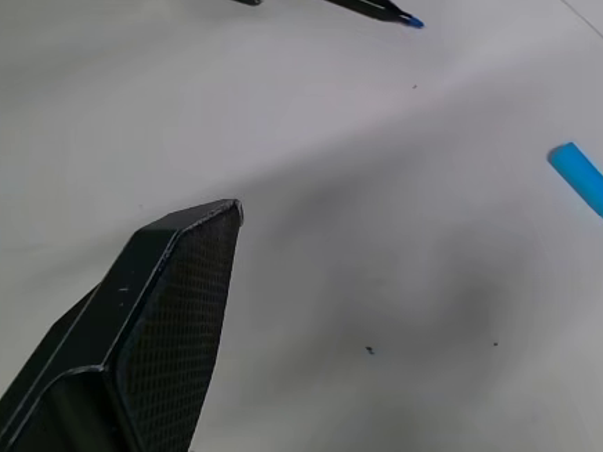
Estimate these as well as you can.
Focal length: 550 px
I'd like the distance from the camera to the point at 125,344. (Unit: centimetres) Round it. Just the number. 6
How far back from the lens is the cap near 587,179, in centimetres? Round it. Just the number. 23
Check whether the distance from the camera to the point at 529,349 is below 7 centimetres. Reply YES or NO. NO
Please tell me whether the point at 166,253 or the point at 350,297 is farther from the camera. point at 350,297
